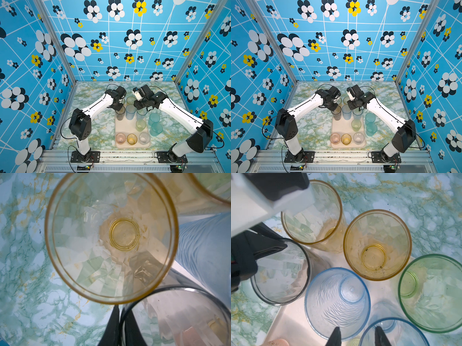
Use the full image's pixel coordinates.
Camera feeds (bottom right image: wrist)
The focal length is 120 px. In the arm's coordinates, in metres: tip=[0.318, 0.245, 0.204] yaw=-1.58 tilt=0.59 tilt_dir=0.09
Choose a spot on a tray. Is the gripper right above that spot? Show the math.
Tray: pixel (293, 328)
Spot straight below the gripper: (357, 313)
Offset right in the image ≈ -0.159 m
Offset up in the image ≈ -0.070 m
Image right, in the arm's axes = (cos(yaw), sin(yaw)) = (cos(-1.58), sin(-1.58)) = (-0.009, -1.000)
Image up, in the arm's axes = (-sin(yaw), cos(yaw)) = (1.000, -0.009)
Move = offset right * image right + offset up * image up = -0.159 * (-0.009, -1.000) + (-0.070) * (1.000, -0.009) = (-0.069, 0.160) m
New position = tip + move = (0.318, 0.245) + (-0.069, 0.160) = (0.249, 0.405) m
Distance to move = sqrt((-0.069)^2 + 0.160^2) = 0.174 m
Lined up (within 0.02 m)? 0.174 >= 0.02, so no
